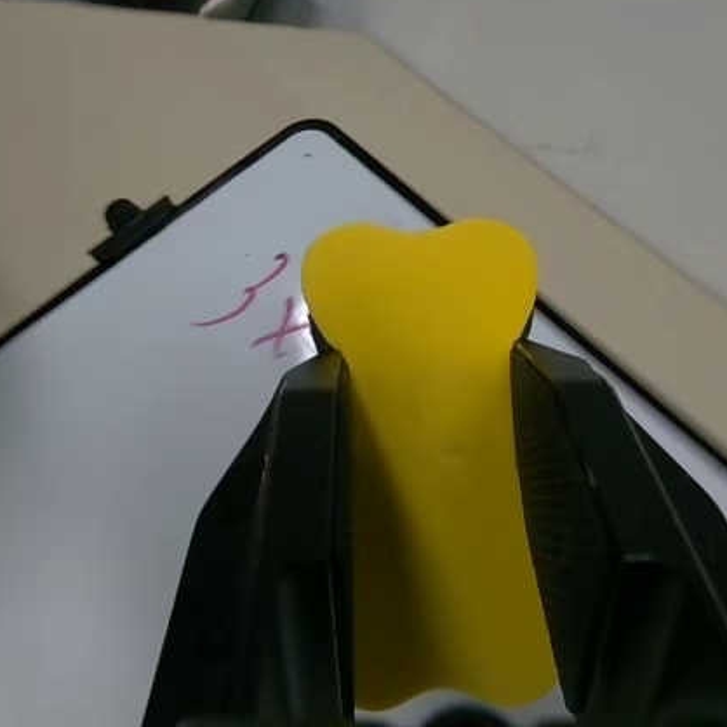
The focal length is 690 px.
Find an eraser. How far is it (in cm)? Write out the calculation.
Location: (423, 416)
Opposite edges: (417, 232), (439, 687)
Span in pixels = sqrt((439 - 417)^2 + (687 - 232)^2) = 456 px
Physical span: about 6.4 cm
Depth = focal length * physical span / span in pixels = 690 * 6.4 / 456 = 9.7 cm
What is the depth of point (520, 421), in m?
0.09
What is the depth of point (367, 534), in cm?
9.5
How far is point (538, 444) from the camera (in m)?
0.08
